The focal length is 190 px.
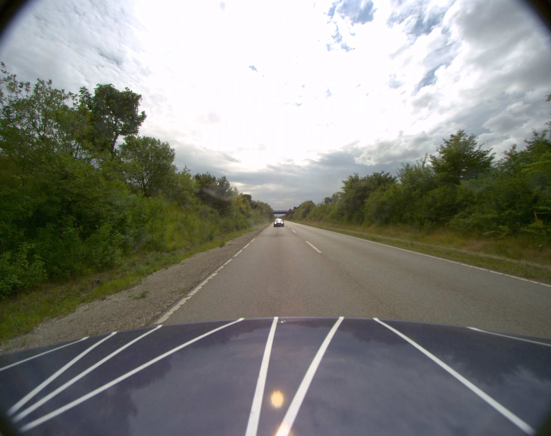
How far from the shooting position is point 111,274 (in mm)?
6418

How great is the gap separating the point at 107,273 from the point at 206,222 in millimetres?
9951

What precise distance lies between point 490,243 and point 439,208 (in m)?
4.24

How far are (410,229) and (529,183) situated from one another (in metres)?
6.15

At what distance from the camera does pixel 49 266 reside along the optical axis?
503cm

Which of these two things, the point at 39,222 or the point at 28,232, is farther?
the point at 39,222

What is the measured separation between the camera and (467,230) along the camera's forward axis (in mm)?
9975

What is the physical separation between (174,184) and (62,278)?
12.1 metres

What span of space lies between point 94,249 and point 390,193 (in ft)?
67.3

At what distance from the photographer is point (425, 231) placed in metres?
12.1

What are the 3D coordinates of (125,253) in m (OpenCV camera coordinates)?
(-6.06, 1.34, 7.75)

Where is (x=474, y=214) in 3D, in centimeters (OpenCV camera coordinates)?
(1038, -31, 1015)

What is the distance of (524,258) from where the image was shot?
22.4ft

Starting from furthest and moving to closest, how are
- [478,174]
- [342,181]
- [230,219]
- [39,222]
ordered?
[342,181]
[230,219]
[478,174]
[39,222]

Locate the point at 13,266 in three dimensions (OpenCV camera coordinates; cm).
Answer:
(-566, 100, 417)

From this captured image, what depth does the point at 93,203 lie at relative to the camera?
6.84 meters

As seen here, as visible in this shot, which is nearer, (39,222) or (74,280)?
(74,280)

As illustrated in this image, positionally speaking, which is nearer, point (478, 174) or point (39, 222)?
point (39, 222)

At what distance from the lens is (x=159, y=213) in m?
10.2

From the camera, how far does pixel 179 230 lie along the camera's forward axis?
13342 millimetres

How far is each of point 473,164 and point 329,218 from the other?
24.8 meters

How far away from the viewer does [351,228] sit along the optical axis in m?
23.4

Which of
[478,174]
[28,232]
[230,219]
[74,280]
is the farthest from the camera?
[230,219]
